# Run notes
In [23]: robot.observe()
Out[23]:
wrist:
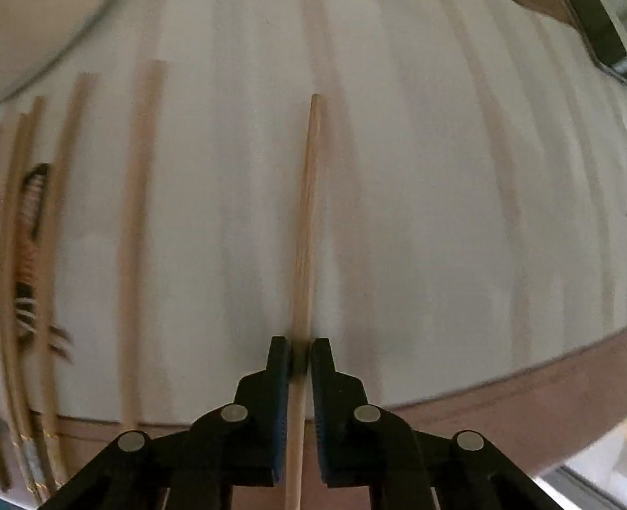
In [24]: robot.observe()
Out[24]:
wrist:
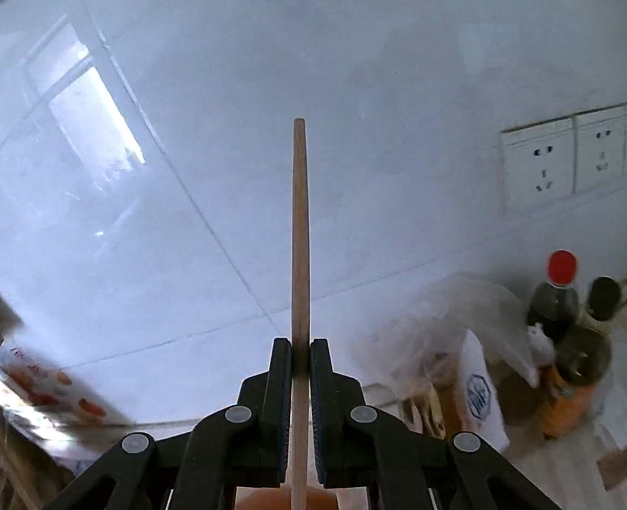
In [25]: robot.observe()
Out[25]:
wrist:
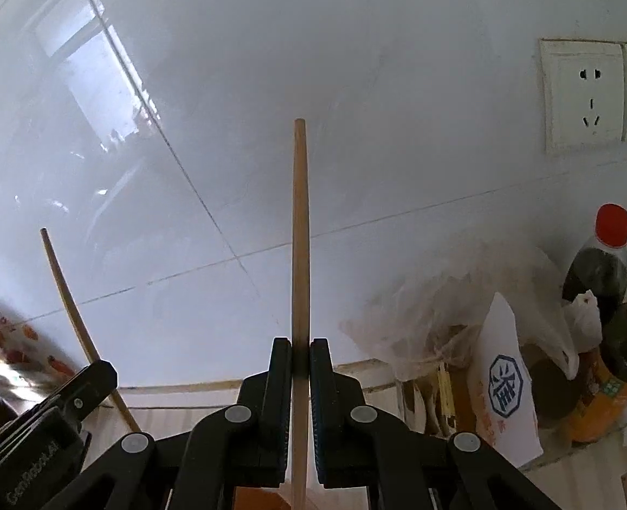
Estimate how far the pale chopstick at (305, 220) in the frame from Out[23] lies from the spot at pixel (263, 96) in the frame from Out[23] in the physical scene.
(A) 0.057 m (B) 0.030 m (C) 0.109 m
A
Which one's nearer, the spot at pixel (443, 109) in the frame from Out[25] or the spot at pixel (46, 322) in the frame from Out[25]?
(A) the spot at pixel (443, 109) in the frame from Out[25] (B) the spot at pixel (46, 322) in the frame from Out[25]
A
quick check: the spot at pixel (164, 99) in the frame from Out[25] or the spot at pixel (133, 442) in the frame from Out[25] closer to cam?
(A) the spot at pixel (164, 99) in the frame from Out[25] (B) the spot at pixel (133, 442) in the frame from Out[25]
B
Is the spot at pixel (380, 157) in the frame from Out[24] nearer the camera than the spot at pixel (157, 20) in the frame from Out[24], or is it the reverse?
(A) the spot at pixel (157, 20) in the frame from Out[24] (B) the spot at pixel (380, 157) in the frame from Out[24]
A
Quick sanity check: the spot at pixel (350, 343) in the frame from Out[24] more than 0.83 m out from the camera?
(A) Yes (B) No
B
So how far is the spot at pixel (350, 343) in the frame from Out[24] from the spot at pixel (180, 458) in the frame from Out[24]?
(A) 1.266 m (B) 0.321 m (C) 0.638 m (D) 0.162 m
B
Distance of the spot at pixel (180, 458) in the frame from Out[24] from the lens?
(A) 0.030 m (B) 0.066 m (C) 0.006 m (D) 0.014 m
B
